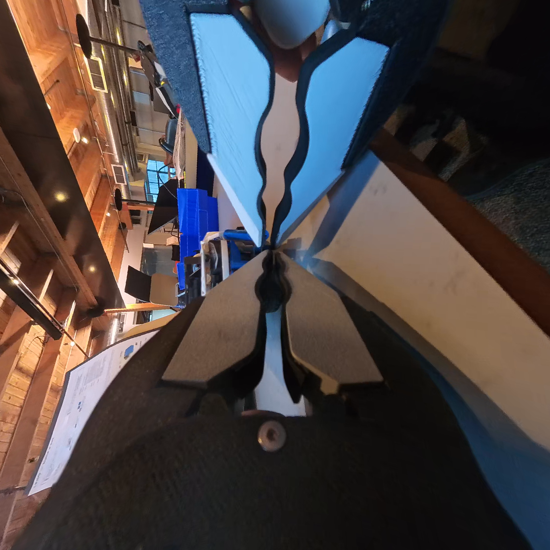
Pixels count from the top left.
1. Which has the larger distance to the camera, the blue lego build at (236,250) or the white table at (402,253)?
Looks like the blue lego build.
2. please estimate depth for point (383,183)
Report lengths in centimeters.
I'd estimate 9.9 centimeters.
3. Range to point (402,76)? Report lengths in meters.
It's 0.080 meters away.
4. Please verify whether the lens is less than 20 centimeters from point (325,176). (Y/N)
Y
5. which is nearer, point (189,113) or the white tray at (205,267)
The closer one is point (189,113).
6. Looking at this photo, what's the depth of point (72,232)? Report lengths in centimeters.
Around 444.5 centimeters.
